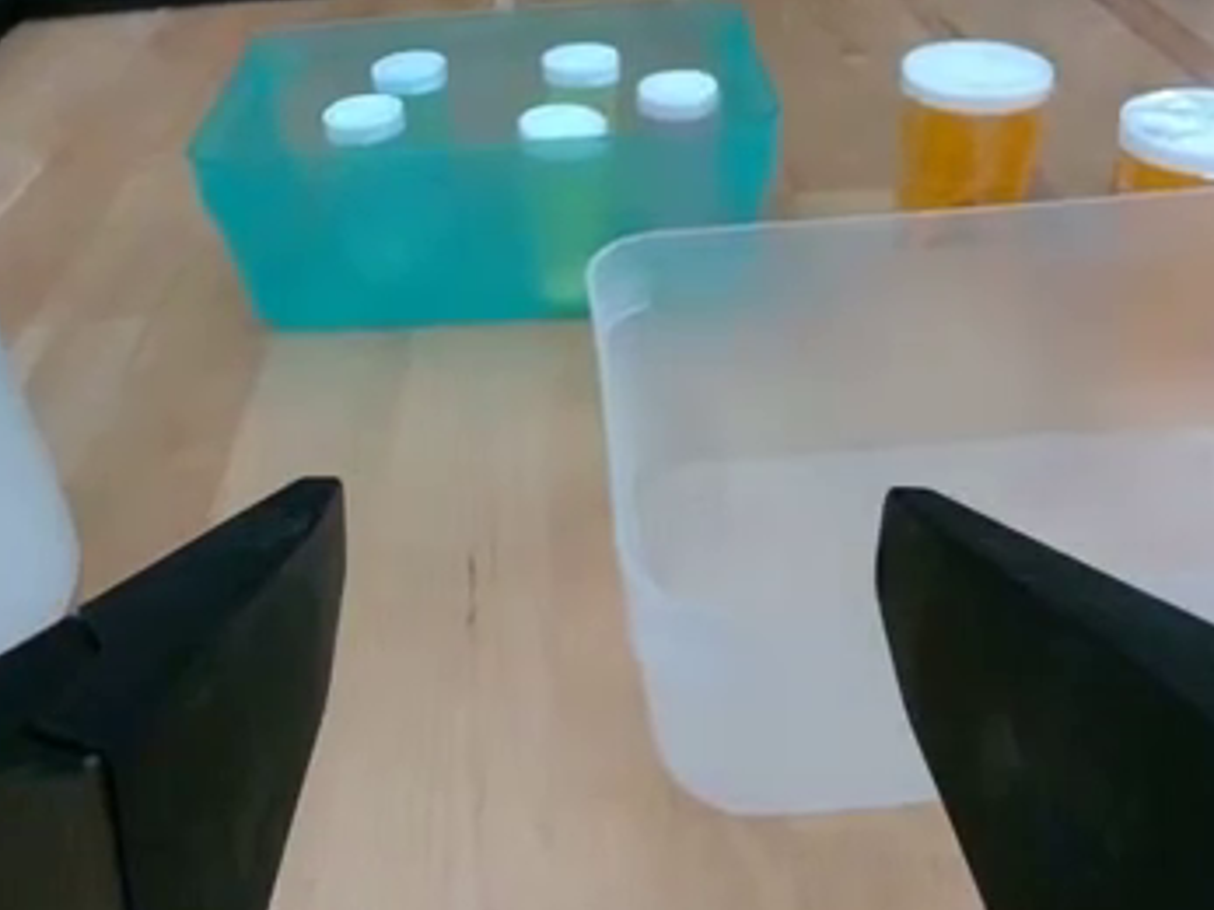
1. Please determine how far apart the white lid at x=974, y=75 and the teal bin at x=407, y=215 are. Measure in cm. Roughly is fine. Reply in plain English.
The teal bin at x=407, y=215 lies at a distance from the white lid at x=974, y=75 of about 19 cm.
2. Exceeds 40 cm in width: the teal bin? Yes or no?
no
